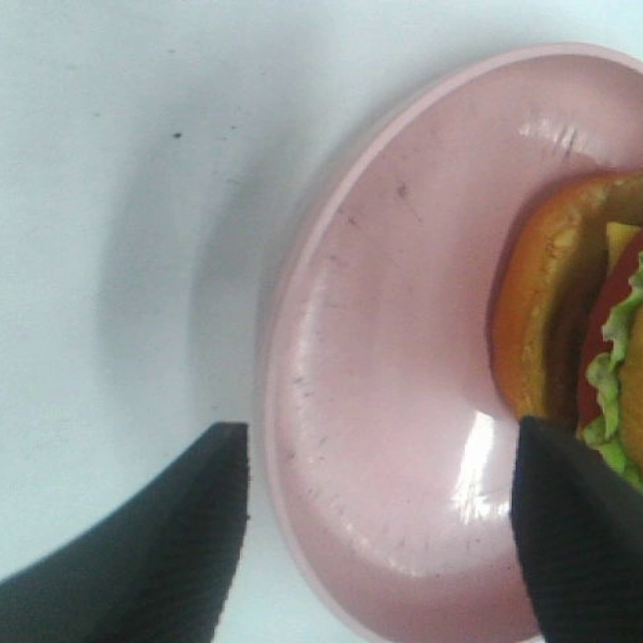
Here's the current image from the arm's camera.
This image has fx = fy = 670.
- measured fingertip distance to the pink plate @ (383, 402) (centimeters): 9.9
